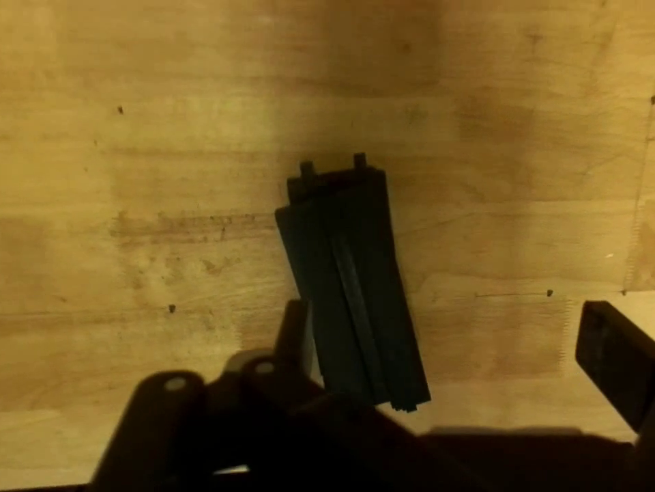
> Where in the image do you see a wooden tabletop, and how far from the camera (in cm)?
(x=493, y=240), 39 centimeters
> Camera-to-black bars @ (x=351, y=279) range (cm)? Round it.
That's 34 centimeters.
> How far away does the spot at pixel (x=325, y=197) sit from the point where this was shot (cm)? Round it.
33 centimeters, roughly.
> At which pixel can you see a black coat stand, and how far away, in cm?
I don't see the black coat stand anywhere in the frame.
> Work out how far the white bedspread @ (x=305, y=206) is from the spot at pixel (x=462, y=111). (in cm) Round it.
I can't spot any white bedspread.
